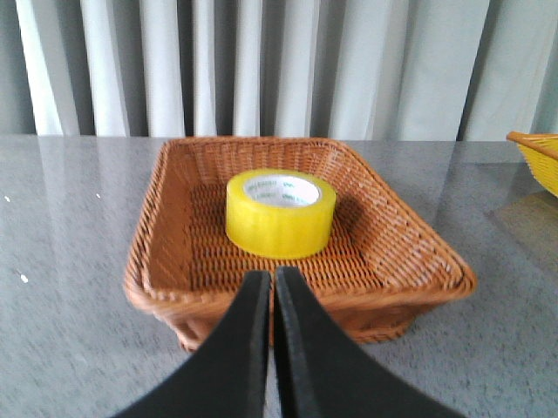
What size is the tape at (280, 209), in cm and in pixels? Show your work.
Physical span ~ 10.4 cm
Edges: (226, 209), (332, 218)
Span in the image = sqrt((332 - 226)**2 + (218 - 209)**2) = 106 px
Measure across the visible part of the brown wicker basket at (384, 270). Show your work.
Physical span ~ 24.5 cm
Edges: (131, 246), (435, 232)
Span in the image = sqrt((435 - 131)**2 + (246 - 232)**2) = 304 px
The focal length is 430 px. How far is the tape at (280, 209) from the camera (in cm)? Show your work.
Distance from the camera = focal length * physical span / span in the image = 430 * 10.4 / 106 = 42.2 cm
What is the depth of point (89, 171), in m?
0.595
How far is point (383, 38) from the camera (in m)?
0.724
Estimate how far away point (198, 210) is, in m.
0.490
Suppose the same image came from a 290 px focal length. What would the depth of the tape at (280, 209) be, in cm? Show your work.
Distance from the camera = focal length * physical span / span in the image = 290 * 10.4 / 106 = 28.5 cm
